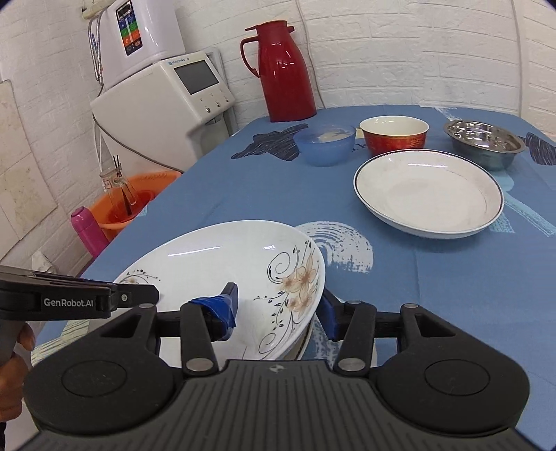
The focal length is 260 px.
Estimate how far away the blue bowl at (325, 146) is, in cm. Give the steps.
True size ≈ 8.8 cm
Opposite edges: (296, 145), (354, 145)
Apparent size = 354 − 296 = 58 px
Depth = focal length × true size / apparent size = 260 × 8.8 / 58 = 39.4 cm
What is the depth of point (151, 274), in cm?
18.7
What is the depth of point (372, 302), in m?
0.19
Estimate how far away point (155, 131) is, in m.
0.68
